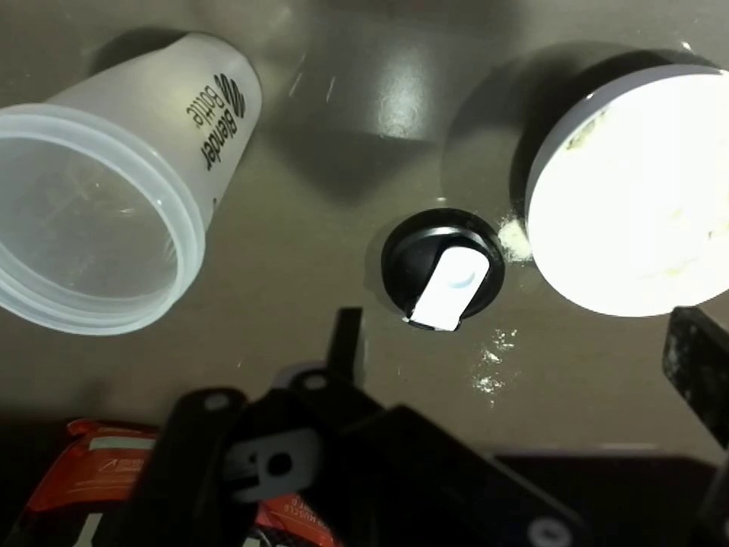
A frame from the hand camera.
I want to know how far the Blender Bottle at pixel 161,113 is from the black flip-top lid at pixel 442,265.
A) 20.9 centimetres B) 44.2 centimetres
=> A) 20.9 centimetres
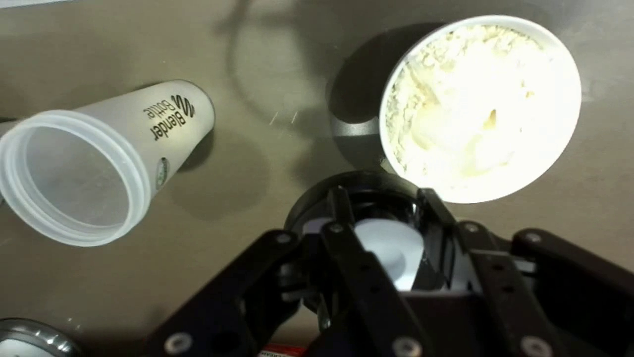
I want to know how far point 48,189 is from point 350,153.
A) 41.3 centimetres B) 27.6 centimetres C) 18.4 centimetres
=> B) 27.6 centimetres
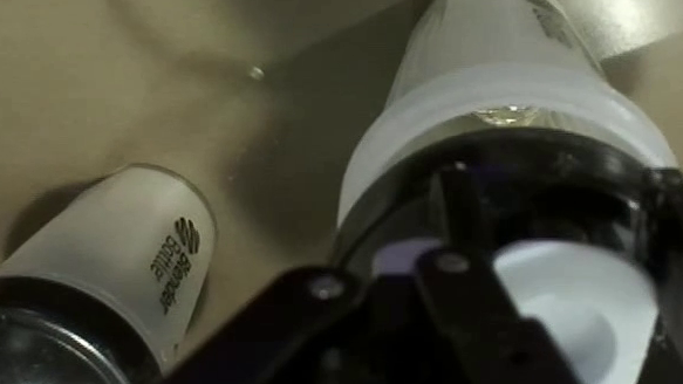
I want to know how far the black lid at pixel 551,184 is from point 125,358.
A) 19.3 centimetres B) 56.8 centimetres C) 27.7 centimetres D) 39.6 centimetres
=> A) 19.3 centimetres
